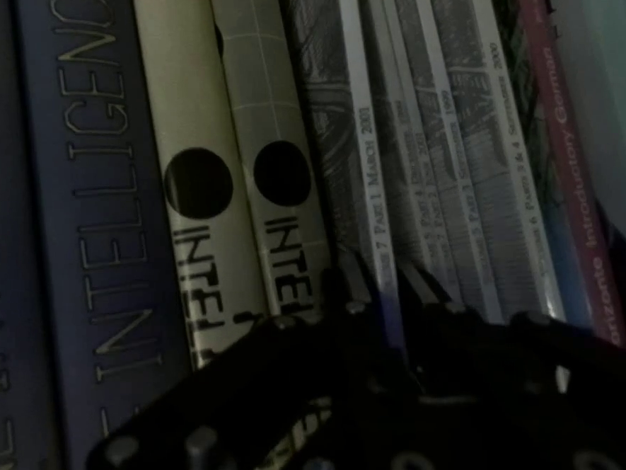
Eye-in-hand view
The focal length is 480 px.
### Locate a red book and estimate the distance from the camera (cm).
x=565, y=145, 15.1 centimeters

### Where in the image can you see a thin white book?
x=368, y=136

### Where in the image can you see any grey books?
x=92, y=151

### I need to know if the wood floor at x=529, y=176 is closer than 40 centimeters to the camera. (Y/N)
No wood floor in view, so I can't say.

